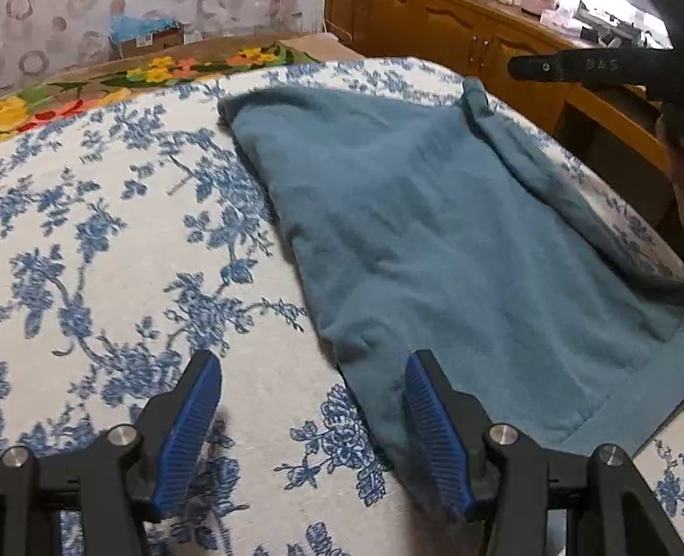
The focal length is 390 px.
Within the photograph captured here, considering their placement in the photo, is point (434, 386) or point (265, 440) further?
point (265, 440)

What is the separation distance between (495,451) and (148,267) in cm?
16.3

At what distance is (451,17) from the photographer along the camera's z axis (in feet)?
4.002

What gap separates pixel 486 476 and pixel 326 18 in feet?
7.853

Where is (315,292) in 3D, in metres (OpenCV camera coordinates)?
(-0.011, 0.006, 0.161)

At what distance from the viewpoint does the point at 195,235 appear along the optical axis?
0.186m

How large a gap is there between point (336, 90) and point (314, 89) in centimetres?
1.7

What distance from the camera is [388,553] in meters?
0.107

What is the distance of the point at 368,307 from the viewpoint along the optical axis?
6.18 inches

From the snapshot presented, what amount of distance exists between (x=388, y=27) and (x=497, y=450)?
1.892m

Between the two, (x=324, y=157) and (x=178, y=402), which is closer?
(x=178, y=402)

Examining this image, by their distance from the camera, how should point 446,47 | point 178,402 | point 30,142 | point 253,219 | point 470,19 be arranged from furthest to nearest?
point 446,47 > point 470,19 > point 30,142 > point 253,219 > point 178,402

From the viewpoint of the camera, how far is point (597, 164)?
1248 mm

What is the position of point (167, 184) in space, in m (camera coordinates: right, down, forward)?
(-0.103, -0.055, 0.209)

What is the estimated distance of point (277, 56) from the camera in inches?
42.26

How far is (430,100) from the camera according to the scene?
1.048ft

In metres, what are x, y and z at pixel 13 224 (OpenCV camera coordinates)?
(-0.201, -0.030, 0.175)

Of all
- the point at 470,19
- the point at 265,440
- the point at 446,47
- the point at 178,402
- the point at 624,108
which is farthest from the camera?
the point at 446,47

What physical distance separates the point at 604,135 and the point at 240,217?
1510mm

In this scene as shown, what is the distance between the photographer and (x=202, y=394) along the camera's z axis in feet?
0.322

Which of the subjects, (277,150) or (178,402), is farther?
(277,150)

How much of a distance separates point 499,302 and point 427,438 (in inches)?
3.80

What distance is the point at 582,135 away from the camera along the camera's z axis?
1.161 metres
